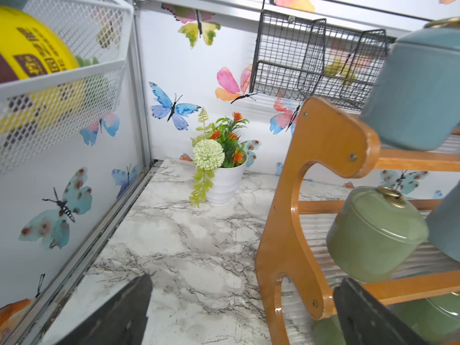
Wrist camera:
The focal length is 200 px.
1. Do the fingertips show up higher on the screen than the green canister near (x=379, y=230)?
No.
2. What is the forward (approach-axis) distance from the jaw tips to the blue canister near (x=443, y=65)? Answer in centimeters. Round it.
Approx. 10 cm.
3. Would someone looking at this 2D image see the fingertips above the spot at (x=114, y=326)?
Yes.
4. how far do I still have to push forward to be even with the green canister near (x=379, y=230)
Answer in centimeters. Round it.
Approximately 8 cm.
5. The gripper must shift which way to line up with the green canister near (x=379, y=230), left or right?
I'm going with right.
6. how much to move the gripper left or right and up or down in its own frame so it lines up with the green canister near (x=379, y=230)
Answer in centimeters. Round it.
Go 13 cm right and 4 cm down.
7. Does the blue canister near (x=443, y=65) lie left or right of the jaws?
From what I can see, right.
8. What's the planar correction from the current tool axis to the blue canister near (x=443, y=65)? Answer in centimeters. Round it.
Move the gripper 15 cm right and 9 cm up.
